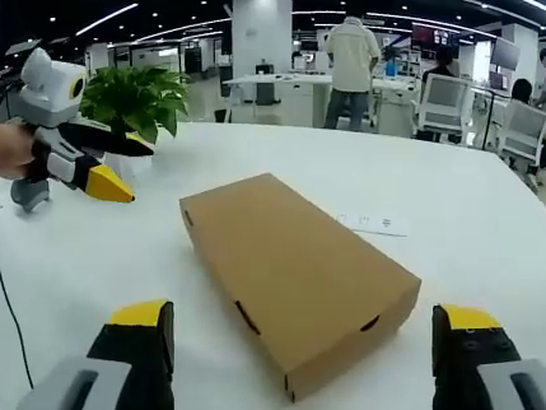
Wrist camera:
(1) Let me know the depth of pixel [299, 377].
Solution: about 6.7 inches
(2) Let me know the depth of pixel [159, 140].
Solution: about 37.3 inches
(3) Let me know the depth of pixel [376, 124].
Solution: about 109.8 inches
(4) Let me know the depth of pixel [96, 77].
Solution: about 20.2 inches
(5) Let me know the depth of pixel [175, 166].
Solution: about 28.3 inches
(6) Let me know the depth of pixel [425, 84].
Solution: about 73.6 inches
